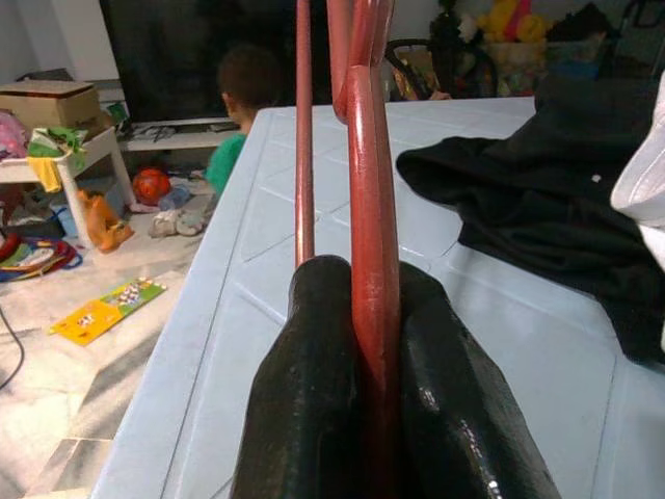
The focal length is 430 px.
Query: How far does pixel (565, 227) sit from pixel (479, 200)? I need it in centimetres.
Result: Estimated: 7.0 centimetres.
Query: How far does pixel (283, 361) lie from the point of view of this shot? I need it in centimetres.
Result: Roughly 6.1 centimetres from the viewpoint.
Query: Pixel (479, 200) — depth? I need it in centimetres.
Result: Roughly 31.4 centimetres.
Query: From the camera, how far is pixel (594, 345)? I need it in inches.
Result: Approximately 8.5 inches.
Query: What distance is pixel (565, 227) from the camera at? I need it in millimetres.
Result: About 256 millimetres from the camera.
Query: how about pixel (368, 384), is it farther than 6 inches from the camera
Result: no
